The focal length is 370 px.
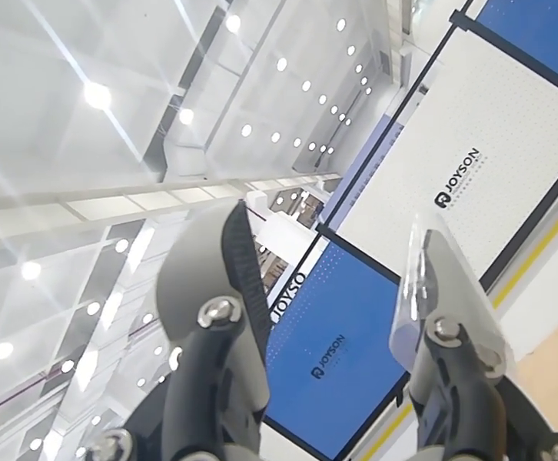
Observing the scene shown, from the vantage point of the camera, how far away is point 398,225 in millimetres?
2208

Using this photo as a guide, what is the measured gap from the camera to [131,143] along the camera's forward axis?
10.350 meters

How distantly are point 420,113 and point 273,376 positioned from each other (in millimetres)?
2012

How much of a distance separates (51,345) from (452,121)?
1280.5cm

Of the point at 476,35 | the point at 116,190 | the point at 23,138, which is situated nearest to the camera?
the point at 476,35

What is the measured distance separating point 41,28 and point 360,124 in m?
9.859

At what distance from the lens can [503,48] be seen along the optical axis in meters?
1.864

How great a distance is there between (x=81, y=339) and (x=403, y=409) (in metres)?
12.377

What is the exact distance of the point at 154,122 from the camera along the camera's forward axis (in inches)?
414.58

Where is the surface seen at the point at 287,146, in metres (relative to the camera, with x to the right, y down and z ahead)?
(0.340, -3.260, 14.417)

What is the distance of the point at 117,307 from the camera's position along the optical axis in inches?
467.65

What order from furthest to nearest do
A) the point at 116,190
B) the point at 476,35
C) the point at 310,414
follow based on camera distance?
1. the point at 116,190
2. the point at 310,414
3. the point at 476,35

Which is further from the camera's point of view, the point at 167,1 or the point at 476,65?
the point at 167,1

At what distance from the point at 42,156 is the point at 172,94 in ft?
11.612

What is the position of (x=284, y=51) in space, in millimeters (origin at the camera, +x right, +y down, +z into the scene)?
(187, -5894, 12225)

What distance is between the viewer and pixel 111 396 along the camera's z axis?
12.379 m

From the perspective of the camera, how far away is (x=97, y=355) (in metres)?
11.933

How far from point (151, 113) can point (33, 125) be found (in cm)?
286.9

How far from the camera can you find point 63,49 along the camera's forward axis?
24.935 feet

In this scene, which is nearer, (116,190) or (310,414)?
(310,414)

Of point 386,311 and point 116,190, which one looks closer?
point 386,311

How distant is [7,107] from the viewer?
7531mm

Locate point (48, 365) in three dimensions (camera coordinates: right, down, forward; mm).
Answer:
(-6991, 4092, 11840)
